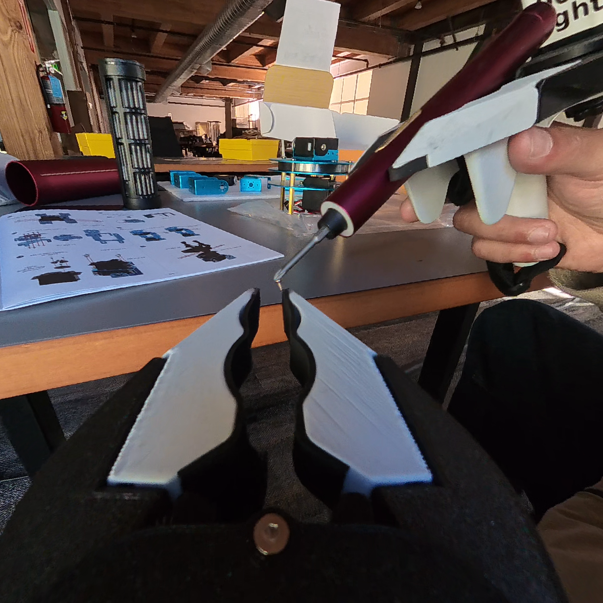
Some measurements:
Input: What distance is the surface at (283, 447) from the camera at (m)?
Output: Roughly 1.015 m.
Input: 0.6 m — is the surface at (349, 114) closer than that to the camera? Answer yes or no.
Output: No.
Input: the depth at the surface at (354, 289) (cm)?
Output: Roughly 24.6 cm.
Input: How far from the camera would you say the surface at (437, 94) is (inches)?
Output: Roughly 6.6 in.
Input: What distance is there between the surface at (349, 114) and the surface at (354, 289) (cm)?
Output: Roughly 108.9 cm.
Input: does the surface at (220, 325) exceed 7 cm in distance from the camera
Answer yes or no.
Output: Yes.
